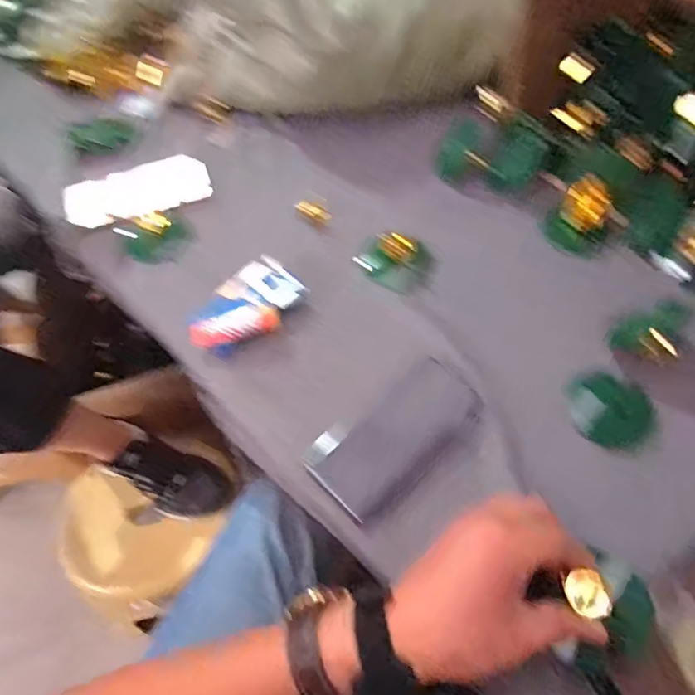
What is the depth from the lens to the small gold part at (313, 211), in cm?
60.5
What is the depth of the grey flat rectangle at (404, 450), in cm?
46.4
